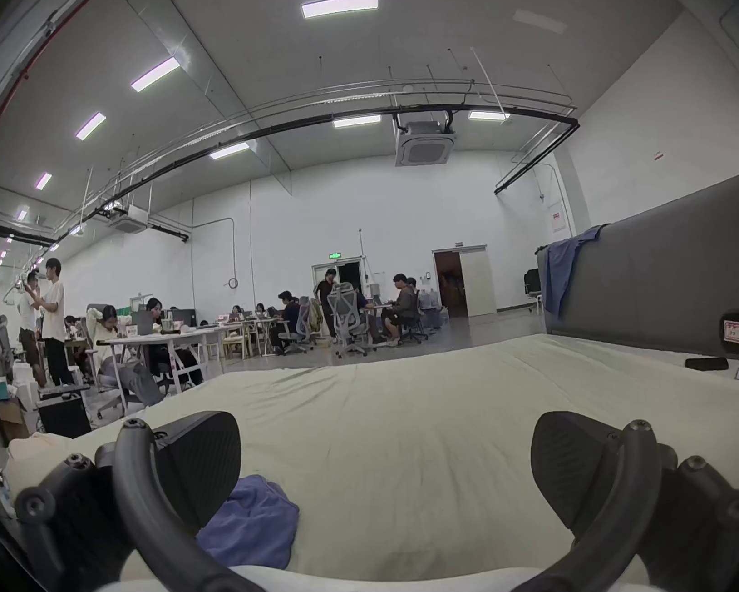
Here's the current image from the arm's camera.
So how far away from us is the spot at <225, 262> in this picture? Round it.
Roughly 294 inches from the viewpoint.
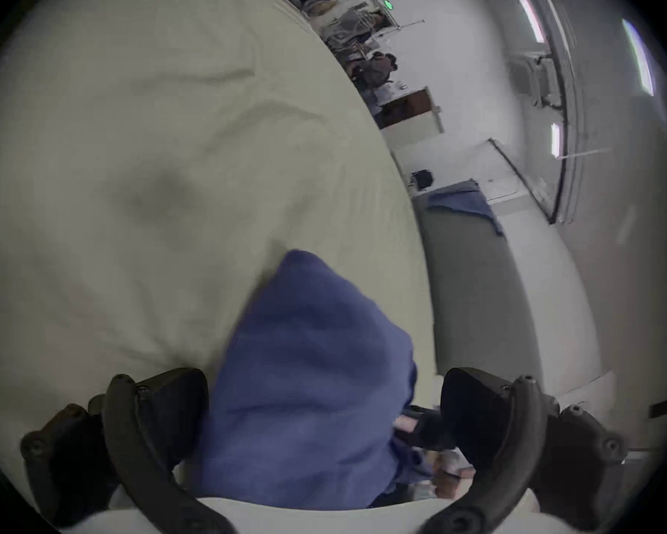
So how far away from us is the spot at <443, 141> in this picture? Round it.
Roughly 230 inches from the viewpoint.
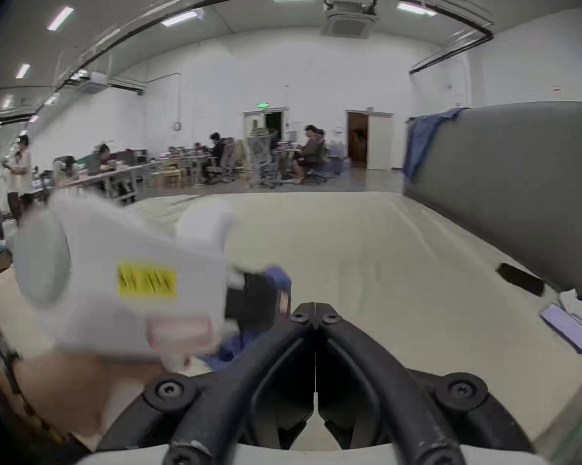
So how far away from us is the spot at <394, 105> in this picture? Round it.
Roughly 225 inches from the viewpoint.
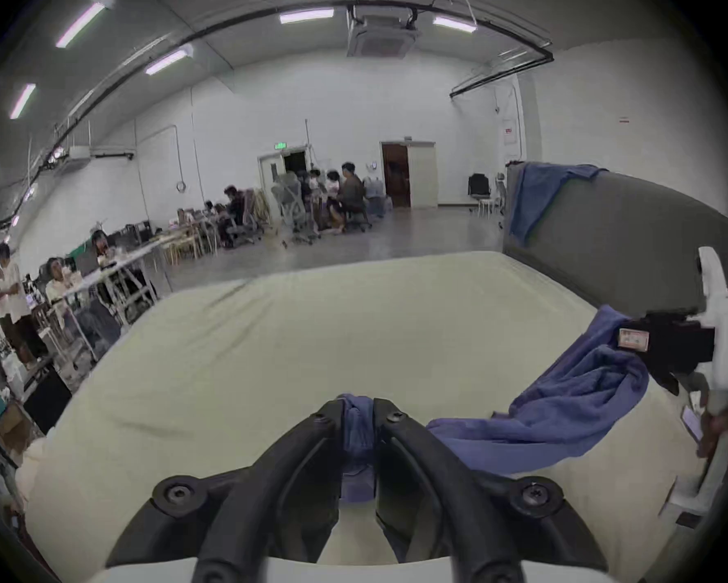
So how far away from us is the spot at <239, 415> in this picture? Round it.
Roughly 15 inches from the viewpoint.
